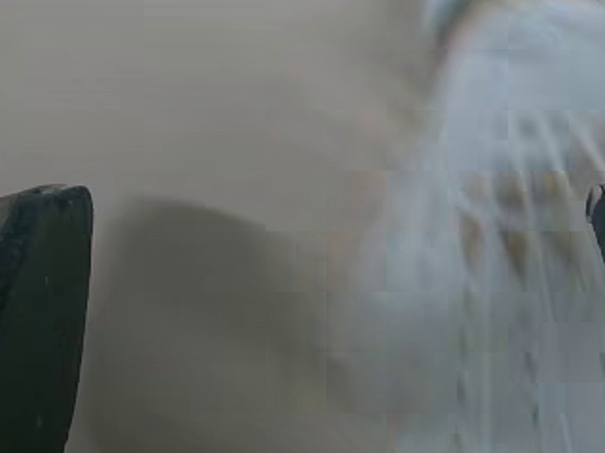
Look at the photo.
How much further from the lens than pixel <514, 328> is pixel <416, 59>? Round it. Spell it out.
two centimetres
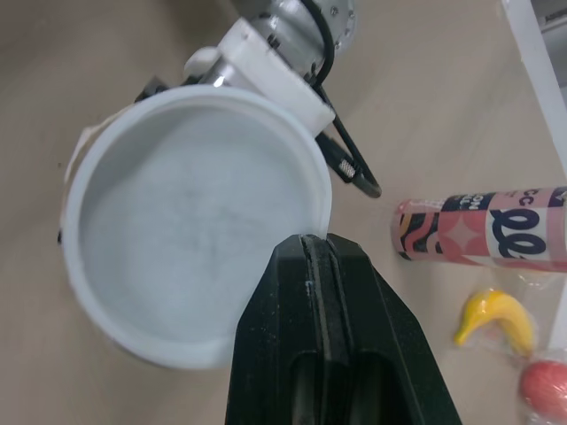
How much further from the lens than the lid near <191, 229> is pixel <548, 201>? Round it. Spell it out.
fifteen centimetres
